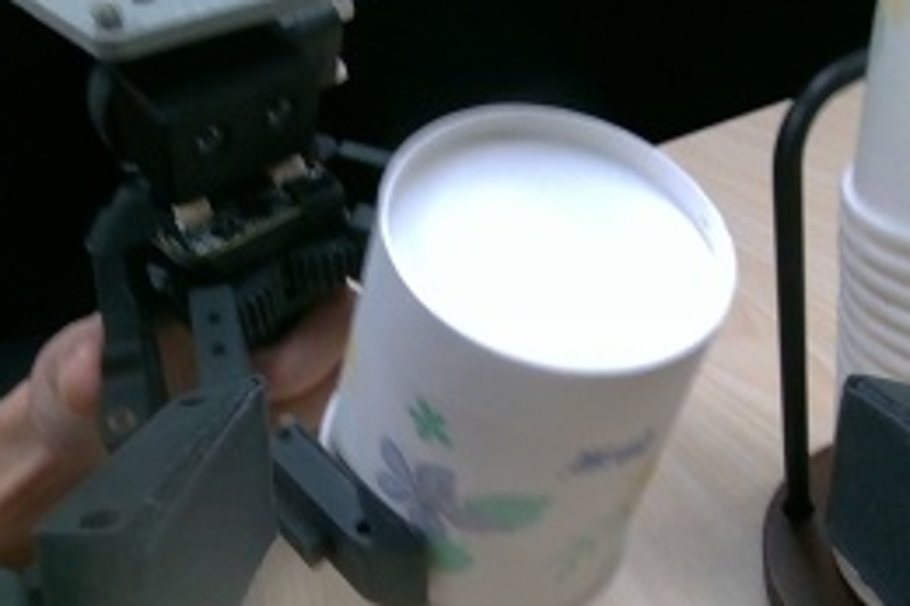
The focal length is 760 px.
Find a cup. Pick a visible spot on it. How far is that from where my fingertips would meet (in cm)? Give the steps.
Where the fingertips would meet: at (541, 414), depth ≈ 11.2 cm
Cup: at (537, 355), depth ≈ 10.3 cm
Ahead = object depth - fingertip depth = 10.3 - 11.2 = -0.9 cm
Right of the fingertips ≈ -0.1 cm
Down from the fingertips ≈ -0.9 cm
Total distance = sqrt(ahead^2 + right^2 + down^2) = sqrt((-0.9)^2 + (-0.1)^2 + (-0.9)^2) = 1.3 cm
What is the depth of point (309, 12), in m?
0.174
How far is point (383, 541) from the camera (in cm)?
13.1
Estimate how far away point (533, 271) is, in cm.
11.1
